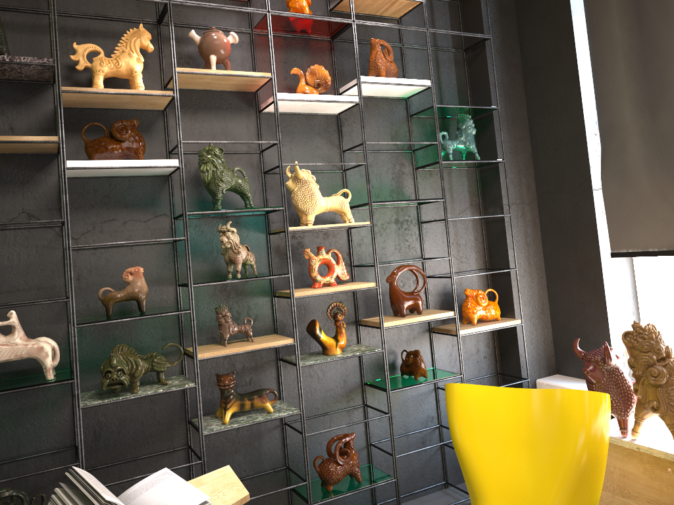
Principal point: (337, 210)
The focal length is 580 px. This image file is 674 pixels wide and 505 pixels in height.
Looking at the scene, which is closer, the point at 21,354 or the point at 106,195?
the point at 21,354

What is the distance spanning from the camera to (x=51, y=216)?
2685 mm

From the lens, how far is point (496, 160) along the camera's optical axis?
3.60 meters

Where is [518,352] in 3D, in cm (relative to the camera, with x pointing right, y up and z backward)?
(114, -89, -363)

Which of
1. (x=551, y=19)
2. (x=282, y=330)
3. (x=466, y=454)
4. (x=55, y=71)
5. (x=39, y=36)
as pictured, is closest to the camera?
(x=466, y=454)

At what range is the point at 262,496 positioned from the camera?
2726 mm

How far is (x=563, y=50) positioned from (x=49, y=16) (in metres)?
2.87

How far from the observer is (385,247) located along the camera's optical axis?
348 centimetres

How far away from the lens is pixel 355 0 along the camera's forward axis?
3362mm

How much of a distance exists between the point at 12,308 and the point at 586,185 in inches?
123

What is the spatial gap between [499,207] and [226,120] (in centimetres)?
180

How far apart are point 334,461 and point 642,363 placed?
1546 millimetres

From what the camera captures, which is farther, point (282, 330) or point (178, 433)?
point (282, 330)

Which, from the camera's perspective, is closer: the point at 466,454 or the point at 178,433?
the point at 466,454

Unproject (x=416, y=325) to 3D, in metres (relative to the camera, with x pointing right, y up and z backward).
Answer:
(0.48, -0.70, -3.53)

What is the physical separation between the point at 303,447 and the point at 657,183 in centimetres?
228

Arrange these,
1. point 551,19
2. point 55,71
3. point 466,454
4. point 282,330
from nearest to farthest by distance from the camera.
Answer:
1. point 466,454
2. point 55,71
3. point 282,330
4. point 551,19

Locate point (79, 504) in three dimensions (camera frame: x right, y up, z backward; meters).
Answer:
(-0.87, -1.00, -1.97)

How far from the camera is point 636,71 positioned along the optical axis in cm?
318

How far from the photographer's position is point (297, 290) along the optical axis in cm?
307

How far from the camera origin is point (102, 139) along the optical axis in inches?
104

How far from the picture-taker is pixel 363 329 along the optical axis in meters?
3.36

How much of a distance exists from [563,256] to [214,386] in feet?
7.36
